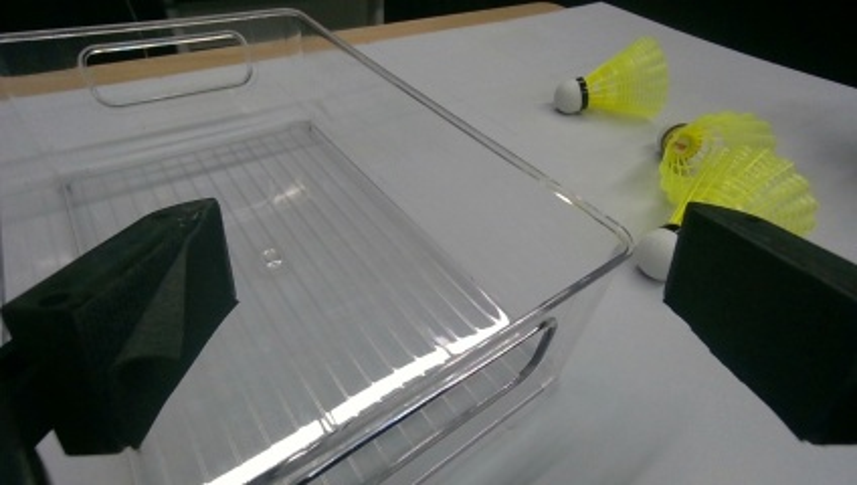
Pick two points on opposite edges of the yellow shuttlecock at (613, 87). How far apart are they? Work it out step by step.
Actual size: about 4.7 cm
Edge pixels: (601, 65), (629, 114)
Size in the image = sqrt((629 - 601)^2 + (114 - 65)^2) = 56 px
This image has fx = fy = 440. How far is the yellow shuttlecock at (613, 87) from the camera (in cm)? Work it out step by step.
Depth = focal length * actual size / size in the image = 440 * 4.7 / 56 = 36.9 cm
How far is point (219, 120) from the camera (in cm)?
29.7
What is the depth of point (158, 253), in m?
0.065
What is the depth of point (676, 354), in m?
0.200
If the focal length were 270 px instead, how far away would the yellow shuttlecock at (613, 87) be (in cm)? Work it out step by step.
Depth = focal length * actual size / size in the image = 270 * 4.7 / 56 = 22.7 cm
